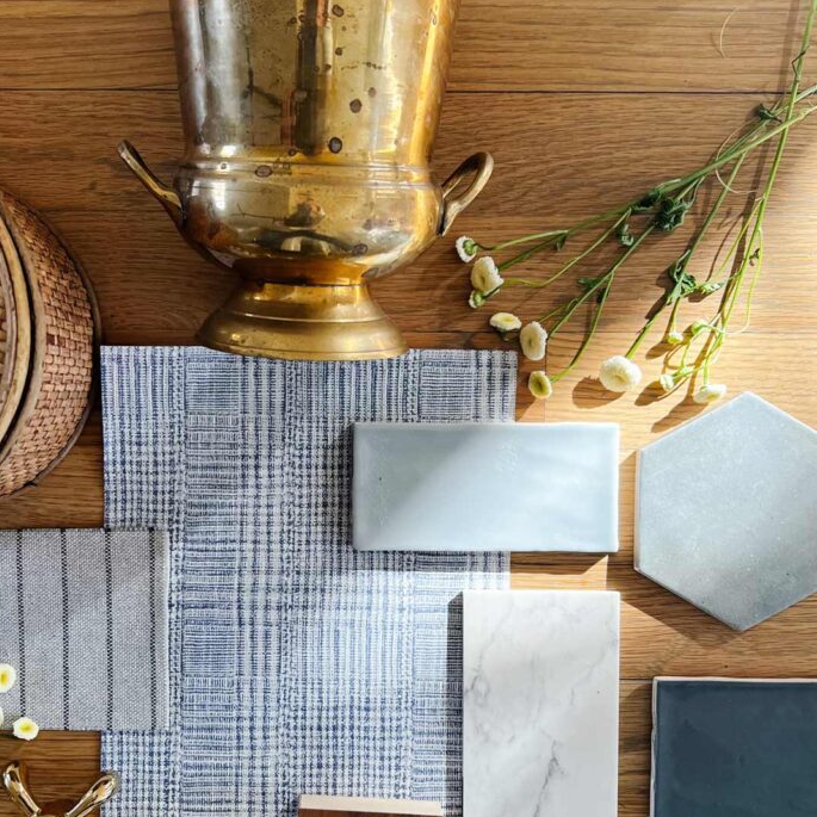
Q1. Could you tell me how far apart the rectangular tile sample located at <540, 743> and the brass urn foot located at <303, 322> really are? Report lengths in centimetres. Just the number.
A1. 28.0

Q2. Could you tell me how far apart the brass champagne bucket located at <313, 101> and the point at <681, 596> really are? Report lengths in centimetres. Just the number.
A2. 34.7

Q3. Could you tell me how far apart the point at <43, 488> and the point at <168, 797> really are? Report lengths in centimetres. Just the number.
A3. 18.7

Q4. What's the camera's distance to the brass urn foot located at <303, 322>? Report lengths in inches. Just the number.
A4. 28.3

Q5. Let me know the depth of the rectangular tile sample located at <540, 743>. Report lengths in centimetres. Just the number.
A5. 82.3

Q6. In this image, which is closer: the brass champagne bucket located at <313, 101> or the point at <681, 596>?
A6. brass champagne bucket located at <313, 101>

